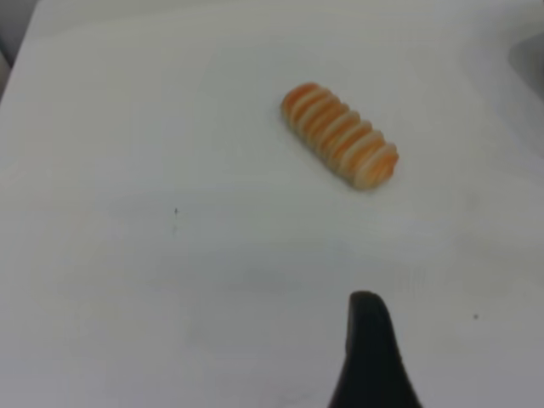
What's the physical length of the bread?
A: 14 cm
B: 27 cm
Answer: A
Would the bread go between two walls 4.2 cm apart?
A: No
B: Yes
Answer: A
Give the depth of the bread relative to the camera.
A: 24 cm
B: 117 cm
C: 53 cm
Answer: C
